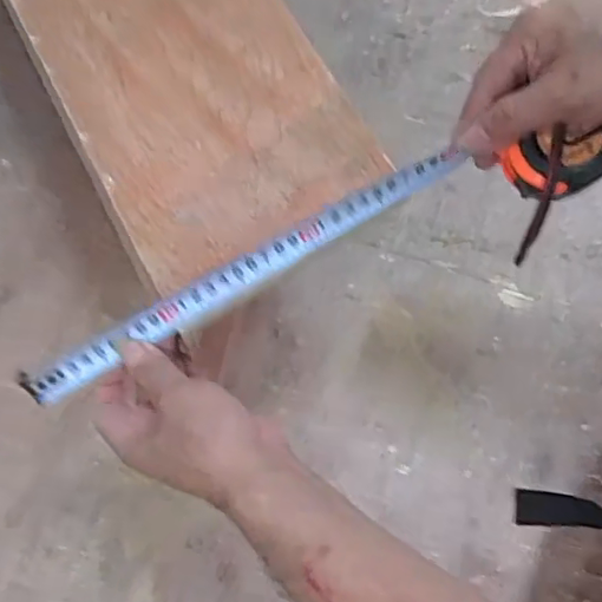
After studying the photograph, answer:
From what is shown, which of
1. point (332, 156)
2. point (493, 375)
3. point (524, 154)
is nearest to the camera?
point (524, 154)

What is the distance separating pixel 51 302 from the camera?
0.635 meters

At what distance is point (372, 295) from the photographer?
24.69 inches

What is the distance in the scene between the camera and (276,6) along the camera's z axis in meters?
0.496

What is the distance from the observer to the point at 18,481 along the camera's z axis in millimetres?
554

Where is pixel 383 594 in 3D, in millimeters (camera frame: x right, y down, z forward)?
(38, 137, 311)

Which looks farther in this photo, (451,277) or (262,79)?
(451,277)

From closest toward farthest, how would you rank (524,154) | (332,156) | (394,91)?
(524,154) → (332,156) → (394,91)

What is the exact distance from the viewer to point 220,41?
493 millimetres

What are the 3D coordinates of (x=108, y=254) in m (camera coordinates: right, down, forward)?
(-0.187, -0.045, 0.656)

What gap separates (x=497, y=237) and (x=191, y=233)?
1.092 ft

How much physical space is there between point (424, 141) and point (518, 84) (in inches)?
12.84

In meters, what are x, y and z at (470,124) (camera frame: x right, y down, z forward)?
(0.103, -0.107, 0.407)

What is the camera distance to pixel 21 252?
0.651 metres

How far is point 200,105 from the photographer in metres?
0.479

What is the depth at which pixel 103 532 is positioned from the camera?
0.535 metres

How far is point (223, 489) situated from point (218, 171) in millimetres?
211

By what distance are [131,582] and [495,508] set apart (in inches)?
11.52

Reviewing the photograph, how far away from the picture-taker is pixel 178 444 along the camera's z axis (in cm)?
37.2

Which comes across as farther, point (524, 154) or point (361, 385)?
point (361, 385)

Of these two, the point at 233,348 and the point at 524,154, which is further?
the point at 233,348

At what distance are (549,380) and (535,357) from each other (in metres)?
0.024

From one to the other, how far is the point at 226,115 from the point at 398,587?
0.325 meters
